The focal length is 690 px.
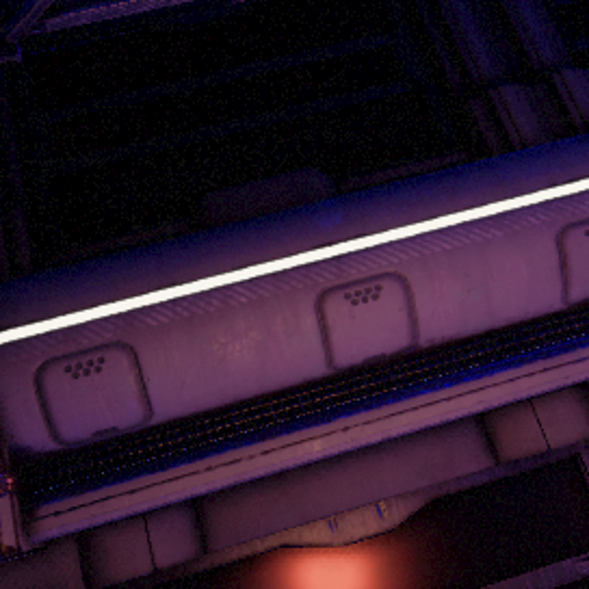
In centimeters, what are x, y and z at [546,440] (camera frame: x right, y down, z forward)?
(184, 104, 536)

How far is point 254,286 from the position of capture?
14.8ft

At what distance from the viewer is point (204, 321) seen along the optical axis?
442 centimetres

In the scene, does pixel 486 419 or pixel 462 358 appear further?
pixel 486 419

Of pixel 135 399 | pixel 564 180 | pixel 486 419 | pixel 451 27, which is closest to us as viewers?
pixel 135 399

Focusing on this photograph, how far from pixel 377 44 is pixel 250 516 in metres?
4.34

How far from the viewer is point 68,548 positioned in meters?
4.79

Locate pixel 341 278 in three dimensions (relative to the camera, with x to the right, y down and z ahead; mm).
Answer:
(294, -126, 4549)

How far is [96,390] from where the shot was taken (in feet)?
14.3

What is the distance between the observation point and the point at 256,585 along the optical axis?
5.28 metres

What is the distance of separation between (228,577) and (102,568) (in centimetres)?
92

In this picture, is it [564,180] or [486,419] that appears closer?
[564,180]

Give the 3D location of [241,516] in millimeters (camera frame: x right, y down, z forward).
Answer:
(-400, 1582, 5244)

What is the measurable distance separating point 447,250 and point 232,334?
4.99 ft

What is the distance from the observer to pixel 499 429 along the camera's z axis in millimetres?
5480

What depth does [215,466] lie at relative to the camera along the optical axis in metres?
4.53

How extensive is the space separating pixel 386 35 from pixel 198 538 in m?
4.72

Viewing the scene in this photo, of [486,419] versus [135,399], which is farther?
[486,419]

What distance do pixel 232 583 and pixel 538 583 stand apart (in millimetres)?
2195

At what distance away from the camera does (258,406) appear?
4.77 meters

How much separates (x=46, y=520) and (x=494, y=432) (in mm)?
3257

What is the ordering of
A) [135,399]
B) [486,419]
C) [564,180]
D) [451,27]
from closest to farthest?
[135,399]
[564,180]
[486,419]
[451,27]

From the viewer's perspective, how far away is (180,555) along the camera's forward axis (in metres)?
5.06
